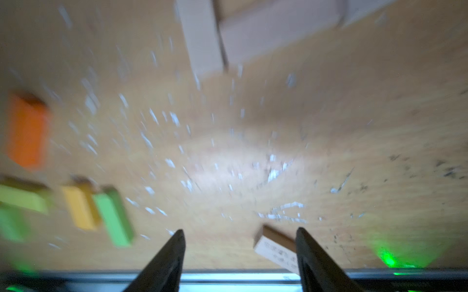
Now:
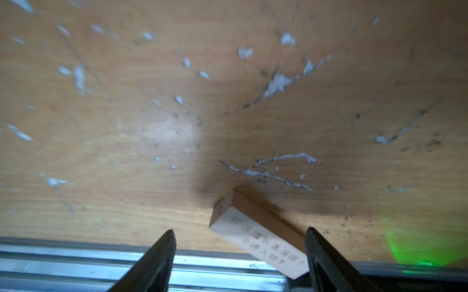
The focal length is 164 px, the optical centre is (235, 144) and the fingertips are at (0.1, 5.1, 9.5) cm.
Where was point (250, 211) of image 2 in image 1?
[274, 238]
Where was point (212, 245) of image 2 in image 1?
[257, 264]
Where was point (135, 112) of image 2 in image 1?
[211, 194]
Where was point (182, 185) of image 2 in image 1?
[236, 227]
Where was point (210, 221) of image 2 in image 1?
[253, 247]
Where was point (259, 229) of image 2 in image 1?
[281, 248]
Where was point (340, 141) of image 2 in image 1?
[312, 194]
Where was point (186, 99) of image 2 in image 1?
[233, 186]
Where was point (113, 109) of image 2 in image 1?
[202, 194]
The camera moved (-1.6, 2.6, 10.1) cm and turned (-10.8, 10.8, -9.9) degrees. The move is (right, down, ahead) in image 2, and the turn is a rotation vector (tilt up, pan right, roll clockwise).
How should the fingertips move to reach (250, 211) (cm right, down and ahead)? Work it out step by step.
In image 1: (274, 238)
Lens distortion: small, but non-square pixels can throw off triangulation
Estimated depth ≈ 10.1 cm
Right of the camera ≈ 1.0 cm
Down from the camera ≈ 3.9 cm
From the fingertips = (right, down, depth) - fingertips = (1.0, 3.9, 10.1) - (0.1, 5.1, 9.5) = (0.9, -1.2, 0.6) cm
Between the fingers? maybe
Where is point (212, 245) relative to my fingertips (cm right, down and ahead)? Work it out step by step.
In image 1: (257, 264)
Lens distortion: small, but non-square pixels can throw off triangulation
Estimated depth ≈ 12.7 cm
Right of the camera ≈ -1.8 cm
Down from the camera ≈ 7.3 cm
From the fingertips = (right, down, depth) - fingertips = (-1.8, 7.3, 12.7) - (0.1, 5.1, 9.5) = (-1.9, 2.2, 3.2) cm
Between the fingers? no
